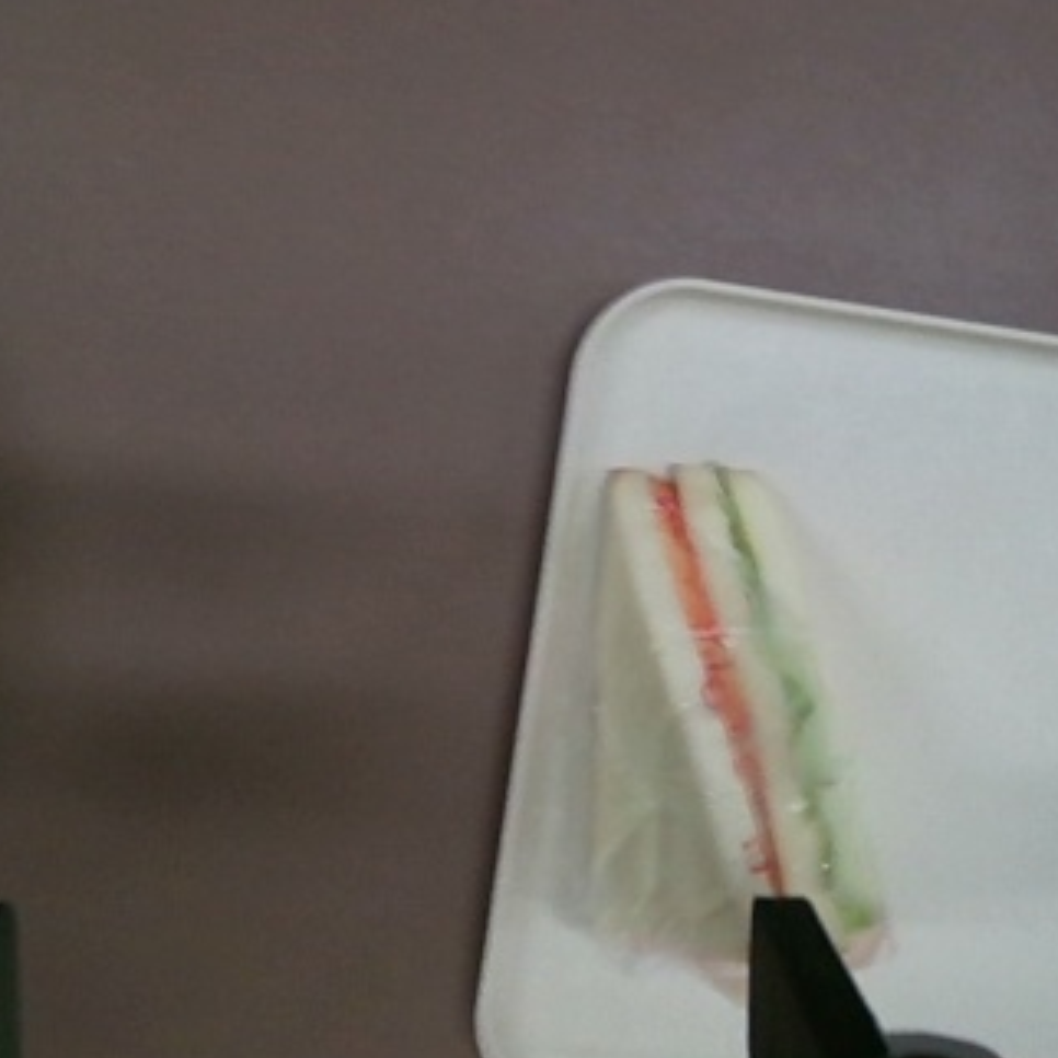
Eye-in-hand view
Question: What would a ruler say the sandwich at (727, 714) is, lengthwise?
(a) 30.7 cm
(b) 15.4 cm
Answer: b

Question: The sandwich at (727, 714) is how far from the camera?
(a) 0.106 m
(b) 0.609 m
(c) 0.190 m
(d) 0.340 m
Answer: d

